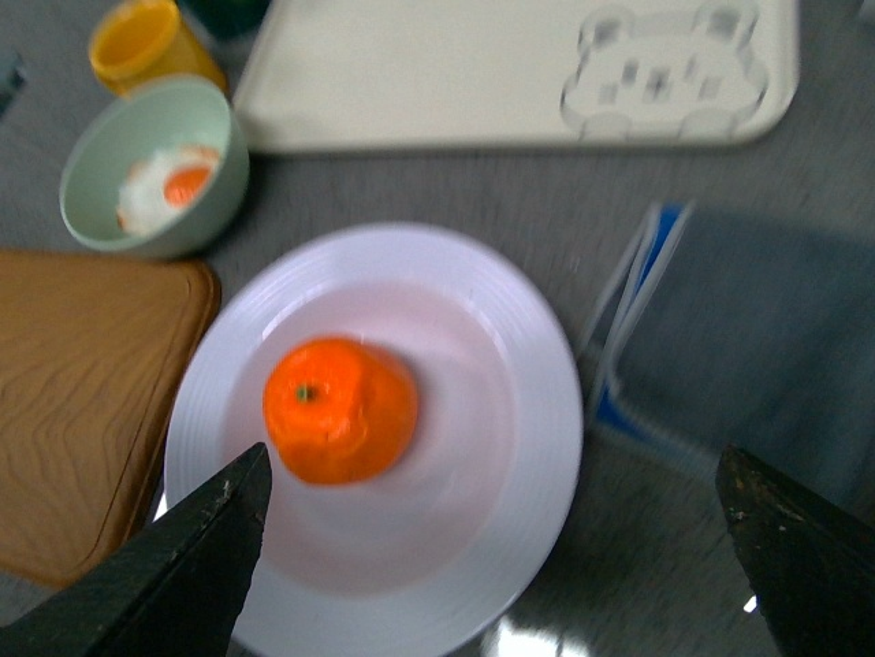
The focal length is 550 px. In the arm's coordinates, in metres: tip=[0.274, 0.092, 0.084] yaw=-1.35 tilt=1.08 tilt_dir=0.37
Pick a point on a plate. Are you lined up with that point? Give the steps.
Plate: pixel (399, 561)
Going straight down, the gripper lands at: (545, 565)
Gap right in the picture ≈ -0.069 m
Gap up in the picture ≈ 0.005 m
Picture right, in the arm's axes = (cos(yaw), sin(yaw)) = (cos(-1.35), sin(-1.35)) = (0.219, -0.976)
Picture up, in the arm's axes = (-sin(yaw), cos(yaw)) = (0.976, 0.219)
Move = gap right × picture right + gap up × picture up = -0.069 × (0.219, -0.976) + 0.005 × (0.976, 0.219) = (-0.010, 0.068) m
Goal = tip + move = (0.274, 0.092) + (-0.010, 0.068) = (0.264, 0.160) m
Length of the move = √((-0.010)² + 0.068²) = 0.069 m
Lined up (within 0.02 m)? 0.069 ≥ 0.02, so no
